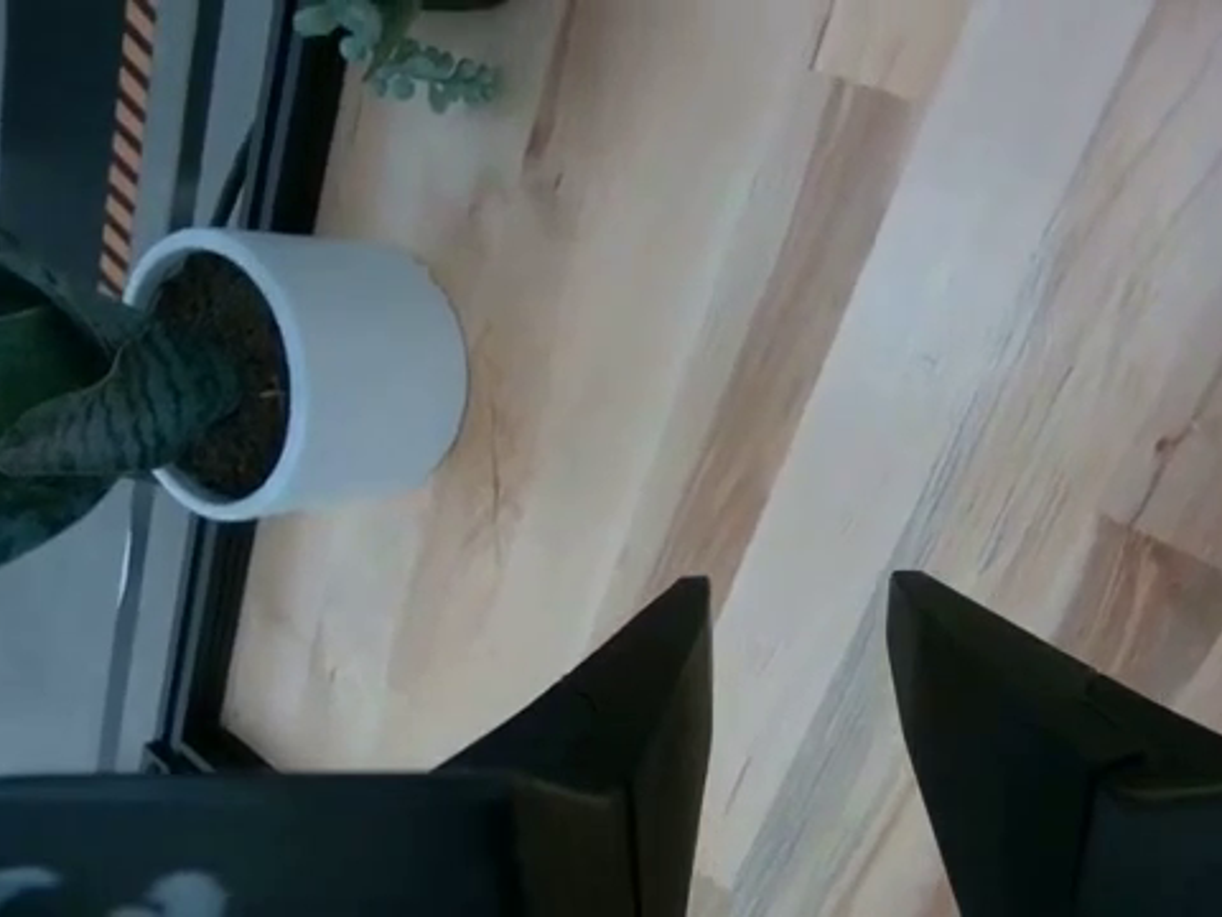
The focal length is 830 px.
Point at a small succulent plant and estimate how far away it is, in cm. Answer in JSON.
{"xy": [393, 80], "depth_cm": 25.8}
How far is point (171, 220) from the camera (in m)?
1.665
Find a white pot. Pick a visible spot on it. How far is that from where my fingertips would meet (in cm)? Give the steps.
Where the fingertips would meet: at (797, 611), depth: about 11.0 cm
White pot: at (365, 317), depth: about 28.0 cm
Ahead = object depth - fingertip depth = 28.0 - 11.0 = 17.0 cm
Right of the fingertips: about -13.1 cm
Down from the fingertips: about -7.0 cm
Total distance = sqrt(ahead^2 + right^2 + down^2) = sqrt(17.0^2 + (-13.1)^2 + (-7.0)^2) = 22.6 cm
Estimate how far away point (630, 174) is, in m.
0.276
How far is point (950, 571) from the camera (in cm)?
25.0
